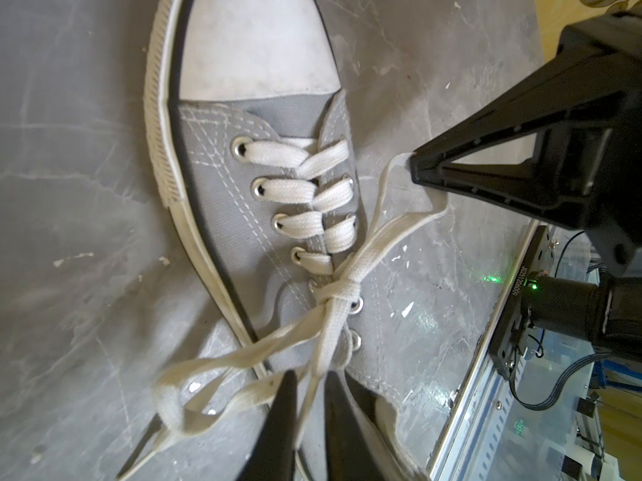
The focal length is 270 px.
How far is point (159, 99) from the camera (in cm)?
9.3
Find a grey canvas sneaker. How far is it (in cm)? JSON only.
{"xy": [250, 137], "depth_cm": 10.1}
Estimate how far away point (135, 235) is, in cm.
11.3
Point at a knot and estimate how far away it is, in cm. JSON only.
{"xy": [343, 288], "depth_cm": 10.4}
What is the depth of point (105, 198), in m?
0.107
